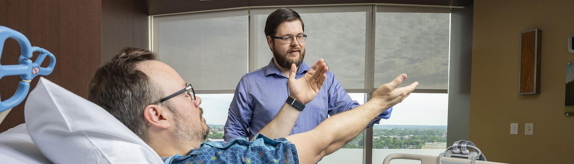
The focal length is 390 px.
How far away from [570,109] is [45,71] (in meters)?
3.44

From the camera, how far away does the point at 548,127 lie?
3163mm

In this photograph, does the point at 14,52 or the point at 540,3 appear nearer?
the point at 14,52

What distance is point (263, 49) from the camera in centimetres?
431

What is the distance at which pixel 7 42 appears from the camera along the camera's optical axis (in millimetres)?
2008

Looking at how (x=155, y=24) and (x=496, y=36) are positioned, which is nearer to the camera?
(x=496, y=36)

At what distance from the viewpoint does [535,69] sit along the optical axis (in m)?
3.20

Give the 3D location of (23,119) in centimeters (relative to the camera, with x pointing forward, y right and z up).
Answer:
(199, -132, -19)

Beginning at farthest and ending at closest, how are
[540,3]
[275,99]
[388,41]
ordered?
[388,41], [540,3], [275,99]

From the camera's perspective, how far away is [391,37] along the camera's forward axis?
164 inches

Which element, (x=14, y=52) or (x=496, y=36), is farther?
(x=496, y=36)

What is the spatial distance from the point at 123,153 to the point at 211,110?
12.7 feet

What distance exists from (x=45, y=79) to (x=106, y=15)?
2925mm

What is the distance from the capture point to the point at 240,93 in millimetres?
1883

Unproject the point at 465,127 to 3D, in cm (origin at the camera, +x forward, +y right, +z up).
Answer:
(396, 180, -46)

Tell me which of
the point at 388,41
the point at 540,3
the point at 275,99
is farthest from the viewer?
the point at 388,41

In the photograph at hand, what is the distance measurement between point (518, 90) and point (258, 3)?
8.44 feet

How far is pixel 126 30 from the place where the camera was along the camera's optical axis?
383 cm

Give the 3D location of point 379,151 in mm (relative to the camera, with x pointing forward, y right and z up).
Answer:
(4248, 1003, -749)

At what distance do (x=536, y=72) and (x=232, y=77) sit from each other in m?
2.88

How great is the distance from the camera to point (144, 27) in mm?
4406

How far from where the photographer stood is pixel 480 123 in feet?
12.3

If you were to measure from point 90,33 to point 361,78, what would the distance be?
2.83 m
